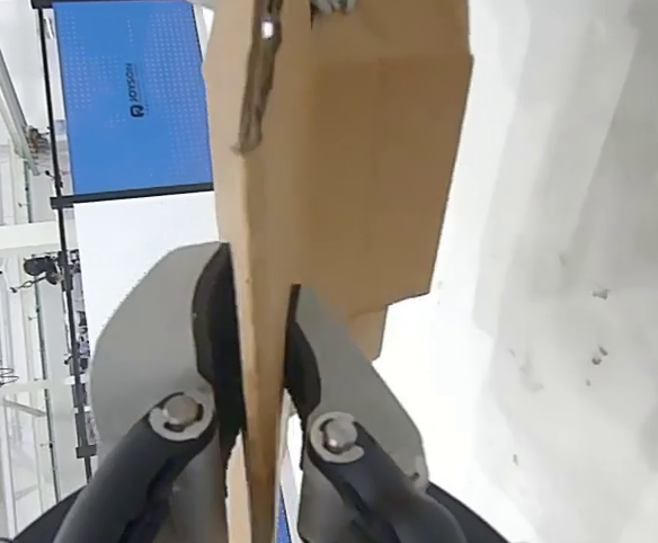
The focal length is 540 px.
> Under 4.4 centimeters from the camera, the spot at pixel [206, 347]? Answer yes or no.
no
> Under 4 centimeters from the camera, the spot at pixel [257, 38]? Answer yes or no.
no
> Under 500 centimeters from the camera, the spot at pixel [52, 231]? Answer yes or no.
yes
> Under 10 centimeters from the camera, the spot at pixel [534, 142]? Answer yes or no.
no
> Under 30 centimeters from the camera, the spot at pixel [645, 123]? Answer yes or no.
yes
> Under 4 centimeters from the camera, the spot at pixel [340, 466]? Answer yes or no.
no
